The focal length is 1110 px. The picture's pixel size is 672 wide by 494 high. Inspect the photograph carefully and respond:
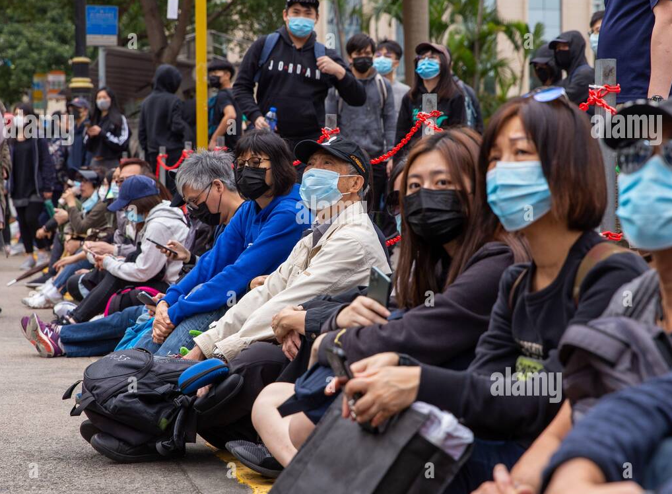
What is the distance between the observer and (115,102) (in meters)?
14.2

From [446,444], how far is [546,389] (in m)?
0.32

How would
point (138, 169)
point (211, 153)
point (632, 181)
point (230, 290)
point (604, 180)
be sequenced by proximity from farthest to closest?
point (138, 169) > point (211, 153) > point (230, 290) > point (604, 180) > point (632, 181)

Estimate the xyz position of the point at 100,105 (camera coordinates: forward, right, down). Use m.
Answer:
(13.98, -2.99, -1.79)

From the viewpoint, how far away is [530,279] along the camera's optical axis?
3.23 meters

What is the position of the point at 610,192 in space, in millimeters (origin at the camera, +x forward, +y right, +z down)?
(5317, 1317, -261)

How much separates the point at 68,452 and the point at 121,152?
911cm

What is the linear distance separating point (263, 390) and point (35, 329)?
3.81m

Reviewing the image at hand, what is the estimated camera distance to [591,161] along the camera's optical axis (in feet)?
10.1

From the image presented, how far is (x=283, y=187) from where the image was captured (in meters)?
6.34

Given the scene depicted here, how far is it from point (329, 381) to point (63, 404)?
114 inches

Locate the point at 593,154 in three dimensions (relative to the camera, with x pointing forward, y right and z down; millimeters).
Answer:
(3096, 719, -257)

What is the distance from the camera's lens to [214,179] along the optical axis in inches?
295

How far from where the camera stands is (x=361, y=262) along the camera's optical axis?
5.14m

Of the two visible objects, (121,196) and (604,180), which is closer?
(604,180)

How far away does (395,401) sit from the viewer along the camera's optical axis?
295 centimetres

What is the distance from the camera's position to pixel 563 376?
279 centimetres

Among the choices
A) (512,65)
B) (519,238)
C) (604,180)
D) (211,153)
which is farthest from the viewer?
(512,65)

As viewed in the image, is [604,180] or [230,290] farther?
[230,290]

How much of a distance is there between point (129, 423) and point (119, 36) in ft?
102

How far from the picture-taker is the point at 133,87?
85.1ft

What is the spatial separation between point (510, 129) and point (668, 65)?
6.20ft

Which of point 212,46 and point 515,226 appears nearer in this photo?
point 515,226
